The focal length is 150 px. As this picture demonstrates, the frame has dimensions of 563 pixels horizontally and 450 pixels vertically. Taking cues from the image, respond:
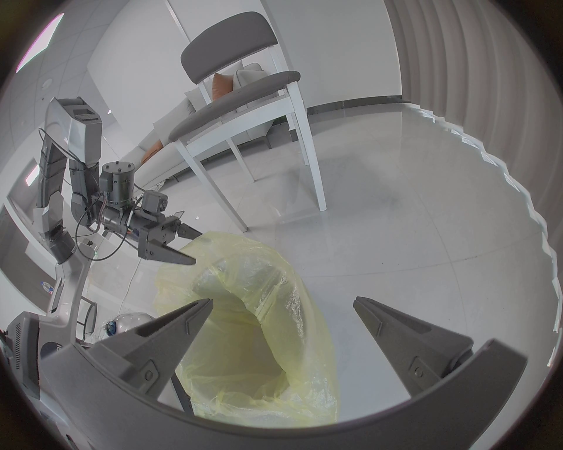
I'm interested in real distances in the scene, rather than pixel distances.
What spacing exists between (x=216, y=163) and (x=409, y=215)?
1.621 meters

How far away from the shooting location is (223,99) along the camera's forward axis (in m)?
0.271

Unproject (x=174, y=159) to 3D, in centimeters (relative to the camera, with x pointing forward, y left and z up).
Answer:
(125.0, 107.3, 64.9)

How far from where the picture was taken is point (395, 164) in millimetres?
584

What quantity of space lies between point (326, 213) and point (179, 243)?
0.790 m

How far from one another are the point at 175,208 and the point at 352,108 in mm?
2005

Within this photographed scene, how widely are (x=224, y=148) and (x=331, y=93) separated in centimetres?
126.4

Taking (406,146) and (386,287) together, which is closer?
(386,287)

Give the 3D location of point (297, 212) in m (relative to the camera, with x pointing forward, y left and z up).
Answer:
(0.603, -0.064, 0.050)

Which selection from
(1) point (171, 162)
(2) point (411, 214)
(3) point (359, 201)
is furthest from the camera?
(1) point (171, 162)

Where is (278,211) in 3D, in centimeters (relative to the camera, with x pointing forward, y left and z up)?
(64.5, 1.5, 5.6)

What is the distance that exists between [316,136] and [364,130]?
0.357m

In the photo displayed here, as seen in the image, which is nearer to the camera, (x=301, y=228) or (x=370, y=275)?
(x=370, y=275)

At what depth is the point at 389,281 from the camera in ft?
1.086

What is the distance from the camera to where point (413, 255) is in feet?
1.115

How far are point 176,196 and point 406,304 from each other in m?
1.729

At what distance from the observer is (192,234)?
288mm

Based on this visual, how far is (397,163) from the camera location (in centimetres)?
58.4

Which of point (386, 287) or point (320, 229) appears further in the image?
point (320, 229)

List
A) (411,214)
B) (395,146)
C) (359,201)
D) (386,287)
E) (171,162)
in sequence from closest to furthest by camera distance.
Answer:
(386,287) < (411,214) < (359,201) < (395,146) < (171,162)

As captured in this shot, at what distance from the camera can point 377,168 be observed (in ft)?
1.988

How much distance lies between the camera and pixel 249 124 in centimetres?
33.2

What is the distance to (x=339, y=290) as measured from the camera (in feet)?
1.208
